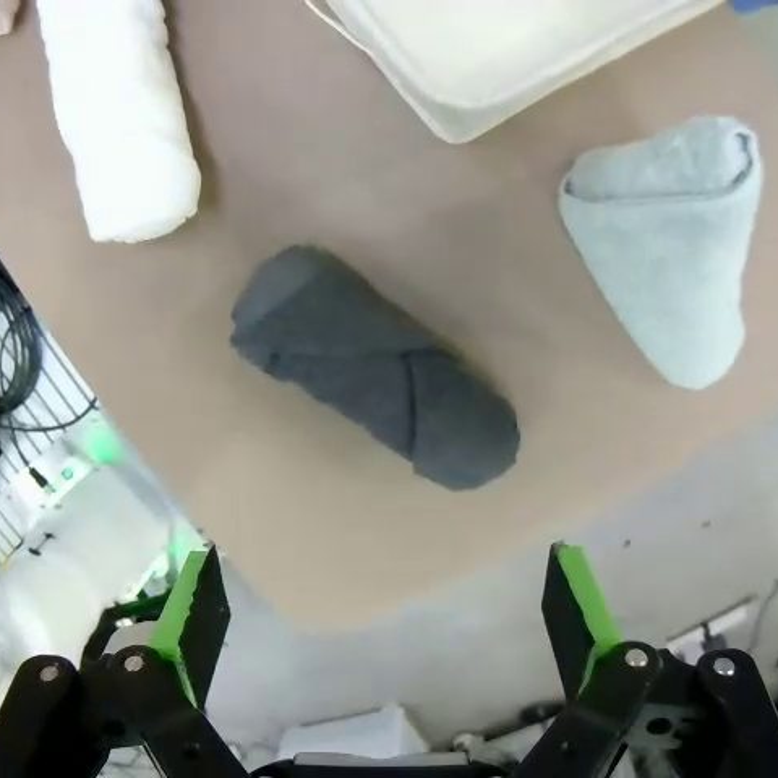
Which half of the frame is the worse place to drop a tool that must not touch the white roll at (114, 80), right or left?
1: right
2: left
2: left
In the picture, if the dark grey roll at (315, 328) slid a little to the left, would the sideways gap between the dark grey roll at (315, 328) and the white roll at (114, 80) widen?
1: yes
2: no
2: no
